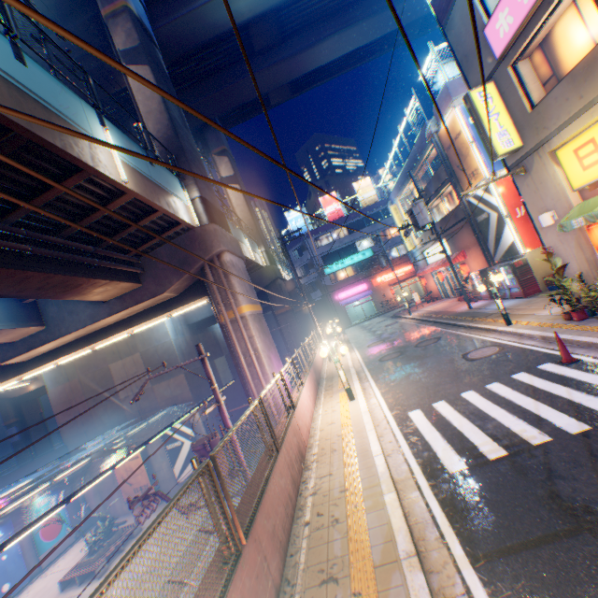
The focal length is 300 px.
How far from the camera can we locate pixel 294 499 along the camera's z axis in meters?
6.02

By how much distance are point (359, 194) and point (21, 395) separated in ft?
161

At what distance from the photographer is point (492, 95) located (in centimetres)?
1017

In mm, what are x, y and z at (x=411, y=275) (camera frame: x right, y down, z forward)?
(16686, -3531, 44312)

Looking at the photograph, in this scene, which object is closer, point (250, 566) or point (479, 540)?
point (250, 566)

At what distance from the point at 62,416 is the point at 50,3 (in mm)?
28536

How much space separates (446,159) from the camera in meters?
19.3

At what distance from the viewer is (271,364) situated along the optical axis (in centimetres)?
1453

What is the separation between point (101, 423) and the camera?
2533cm

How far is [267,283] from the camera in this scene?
1091 inches

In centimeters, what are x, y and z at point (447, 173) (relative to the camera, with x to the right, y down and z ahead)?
(980, -831, 1978)

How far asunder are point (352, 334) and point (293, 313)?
7824 mm

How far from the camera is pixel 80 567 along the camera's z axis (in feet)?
59.1

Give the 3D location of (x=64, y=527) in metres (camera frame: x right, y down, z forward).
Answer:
(-17.86, 17.36, 22.72)

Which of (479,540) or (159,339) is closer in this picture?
(479,540)

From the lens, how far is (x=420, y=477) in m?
5.71

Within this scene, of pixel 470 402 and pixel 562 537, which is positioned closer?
pixel 562 537

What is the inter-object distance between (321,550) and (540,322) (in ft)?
36.9

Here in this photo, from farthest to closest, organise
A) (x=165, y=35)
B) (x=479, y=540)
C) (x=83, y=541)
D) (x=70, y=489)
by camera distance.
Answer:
(x=70, y=489), (x=83, y=541), (x=165, y=35), (x=479, y=540)

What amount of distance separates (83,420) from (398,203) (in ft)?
118

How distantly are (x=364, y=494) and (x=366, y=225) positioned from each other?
143ft

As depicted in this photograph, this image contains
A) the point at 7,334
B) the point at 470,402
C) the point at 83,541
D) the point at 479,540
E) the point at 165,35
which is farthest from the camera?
the point at 83,541

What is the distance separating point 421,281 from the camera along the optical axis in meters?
32.4
